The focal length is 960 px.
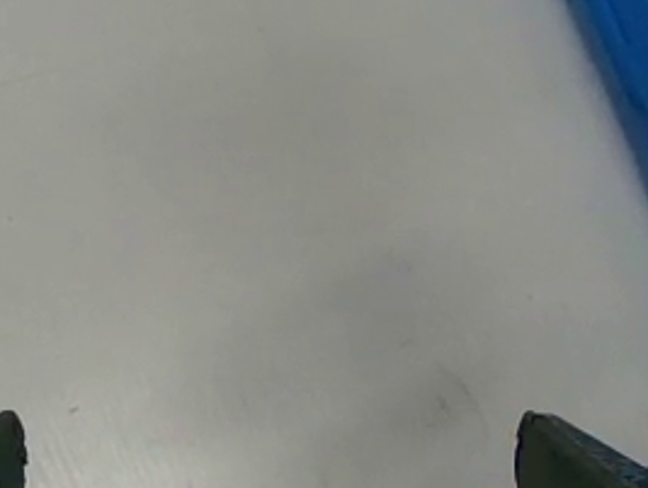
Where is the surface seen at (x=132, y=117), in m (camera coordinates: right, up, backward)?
(-0.087, 0.056, -0.432)

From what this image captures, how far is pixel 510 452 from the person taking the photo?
1.579 feet

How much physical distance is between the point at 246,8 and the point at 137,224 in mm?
131

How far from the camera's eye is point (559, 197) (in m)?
0.547

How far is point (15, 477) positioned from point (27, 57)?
1.010ft

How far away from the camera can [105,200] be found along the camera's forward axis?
415 mm

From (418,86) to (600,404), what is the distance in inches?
7.80

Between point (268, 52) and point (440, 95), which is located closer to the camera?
point (268, 52)

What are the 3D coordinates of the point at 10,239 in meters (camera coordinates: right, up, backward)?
(-0.129, 0.002, -0.389)

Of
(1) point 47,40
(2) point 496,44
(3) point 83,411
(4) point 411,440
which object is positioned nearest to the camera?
(3) point 83,411

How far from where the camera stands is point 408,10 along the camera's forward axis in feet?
1.743

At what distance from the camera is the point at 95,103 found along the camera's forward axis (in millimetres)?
426

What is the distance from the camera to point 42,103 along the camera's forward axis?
413 millimetres

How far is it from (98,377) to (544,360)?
0.243m

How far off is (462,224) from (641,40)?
0.162 meters

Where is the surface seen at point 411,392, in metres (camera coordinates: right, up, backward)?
(0.042, -0.073, -0.464)

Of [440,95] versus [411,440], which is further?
[440,95]

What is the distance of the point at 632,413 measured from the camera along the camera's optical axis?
529 mm

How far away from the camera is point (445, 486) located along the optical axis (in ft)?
1.502

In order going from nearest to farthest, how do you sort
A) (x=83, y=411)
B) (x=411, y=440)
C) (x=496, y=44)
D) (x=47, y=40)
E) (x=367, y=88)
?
(x=83, y=411)
(x=47, y=40)
(x=411, y=440)
(x=367, y=88)
(x=496, y=44)

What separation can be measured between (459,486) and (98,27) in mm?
276

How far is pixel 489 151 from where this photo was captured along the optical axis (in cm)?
53.1

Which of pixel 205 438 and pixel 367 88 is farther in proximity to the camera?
pixel 367 88
